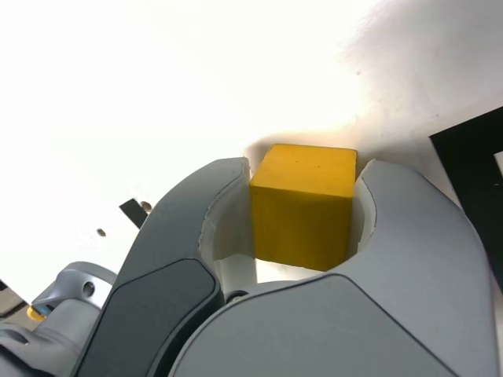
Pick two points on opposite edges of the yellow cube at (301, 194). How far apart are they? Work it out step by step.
Actual size ≈ 5.5 cm
Edges: (294, 265), (307, 146)
Size in the image = sqrt((307 - 294)^2 + (265 - 146)^2) = 120 px
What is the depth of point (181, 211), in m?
0.09
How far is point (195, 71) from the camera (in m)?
0.15
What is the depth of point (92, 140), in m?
0.19
